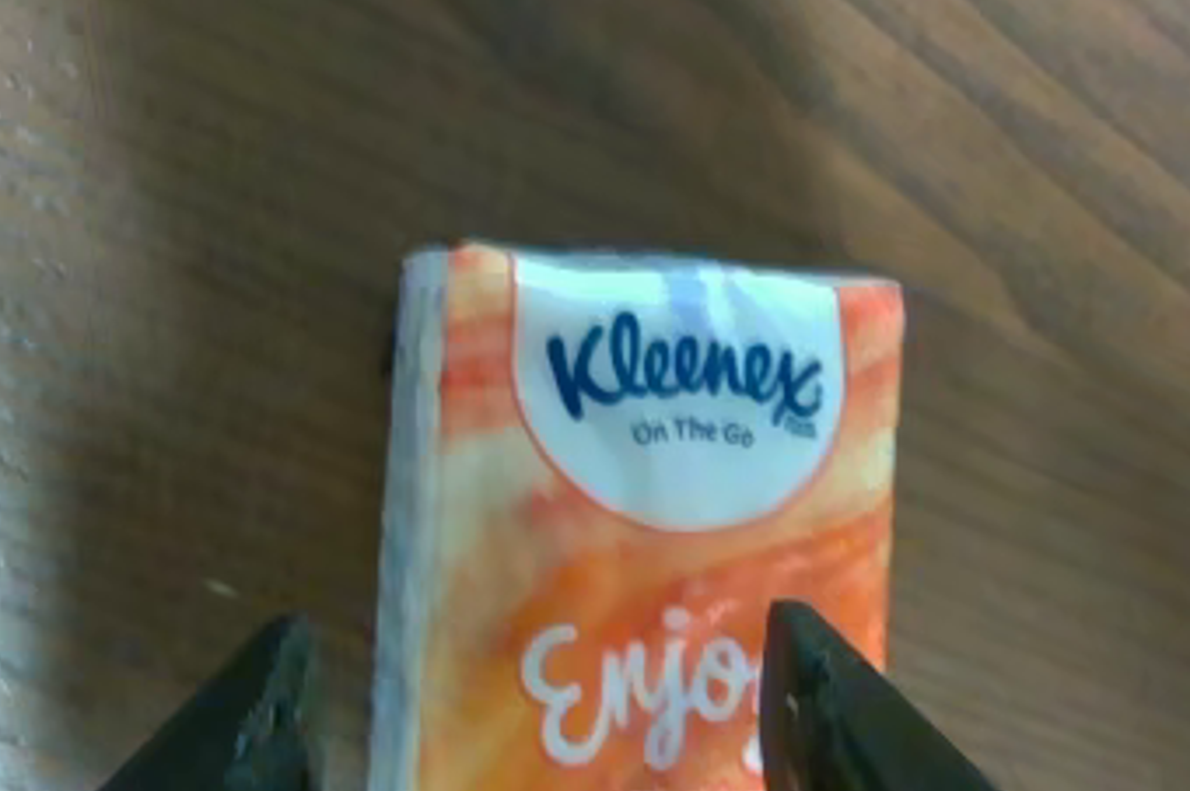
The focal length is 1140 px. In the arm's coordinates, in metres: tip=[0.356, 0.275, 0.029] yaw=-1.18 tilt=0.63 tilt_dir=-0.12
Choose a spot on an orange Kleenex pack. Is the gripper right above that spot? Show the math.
Orange Kleenex pack: pixel (635, 512)
Where the gripper would land: (493, 694)
Gap right in the picture: about 0.013 m
Gap up in the picture: about 0.016 m
Picture right, in the arm's axes = (cos(yaw), sin(yaw)) = (cos(-1.18), sin(-1.18)) = (0.381, -0.925)
Picture up, in the arm's axes = (-sin(yaw), cos(yaw)) = (0.925, 0.381)
Move = gap right * picture right + gap up * picture up = 0.013 * (0.381, -0.925) + 0.016 * (0.925, 0.381) = (0.020, -0.006) m
New position = tip + move = (0.356, 0.275) + (0.020, -0.006) = (0.376, 0.269) m
Distance to move = sqrt(0.020^2 + (-0.006)^2) = 0.021 m
Lined up (within 0.02 m)? 0.021 >= 0.02, so no
